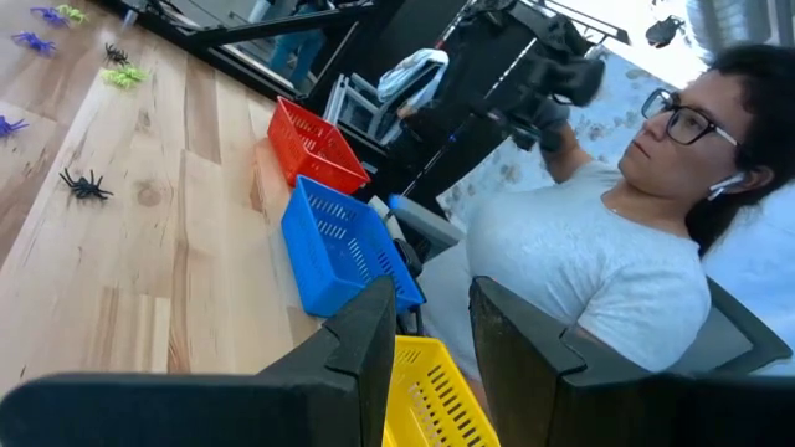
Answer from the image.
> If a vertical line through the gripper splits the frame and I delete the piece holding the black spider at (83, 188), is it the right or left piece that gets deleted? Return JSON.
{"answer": "left"}
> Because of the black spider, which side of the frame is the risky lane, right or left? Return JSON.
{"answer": "left"}
